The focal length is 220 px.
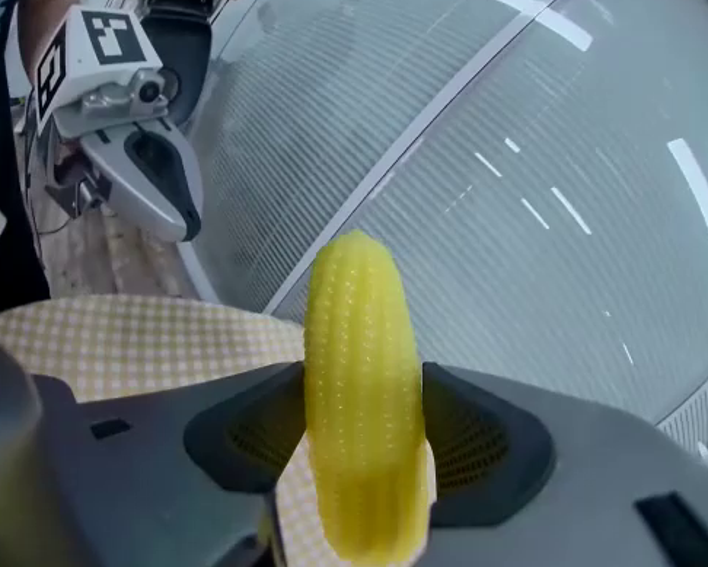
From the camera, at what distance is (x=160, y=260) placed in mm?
974

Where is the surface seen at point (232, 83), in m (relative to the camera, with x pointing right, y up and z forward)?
(-0.543, 0.839, 0.656)

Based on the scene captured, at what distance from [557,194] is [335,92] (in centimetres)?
60.8

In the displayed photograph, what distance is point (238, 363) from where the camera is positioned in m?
0.304

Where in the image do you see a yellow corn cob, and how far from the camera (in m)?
(360, 411), 0.074 m

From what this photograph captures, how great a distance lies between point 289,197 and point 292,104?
1.007 ft

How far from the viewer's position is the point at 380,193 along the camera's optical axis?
50.7 cm

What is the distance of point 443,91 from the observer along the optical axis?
356mm

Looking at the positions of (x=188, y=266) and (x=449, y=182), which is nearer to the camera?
(x=449, y=182)

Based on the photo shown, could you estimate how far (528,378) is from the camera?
44.5 centimetres

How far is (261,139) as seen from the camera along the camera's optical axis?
2.104 ft

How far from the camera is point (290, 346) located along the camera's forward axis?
382 mm

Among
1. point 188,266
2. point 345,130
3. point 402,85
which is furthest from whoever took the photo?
point 188,266

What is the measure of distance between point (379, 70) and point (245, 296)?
914mm

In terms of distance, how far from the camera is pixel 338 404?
7.6 centimetres

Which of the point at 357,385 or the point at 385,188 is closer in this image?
the point at 357,385

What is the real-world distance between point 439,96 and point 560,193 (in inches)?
13.16

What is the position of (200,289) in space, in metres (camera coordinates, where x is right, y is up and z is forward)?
(-0.791, -0.047, 1.020)
